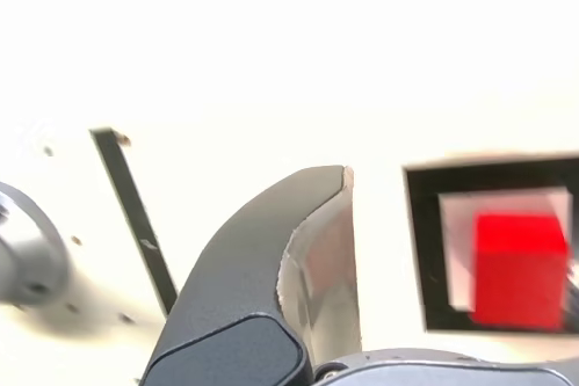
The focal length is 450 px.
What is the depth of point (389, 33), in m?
0.209
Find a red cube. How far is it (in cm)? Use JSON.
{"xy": [520, 249], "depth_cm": 19.8}
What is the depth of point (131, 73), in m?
0.254
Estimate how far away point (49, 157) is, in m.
0.296
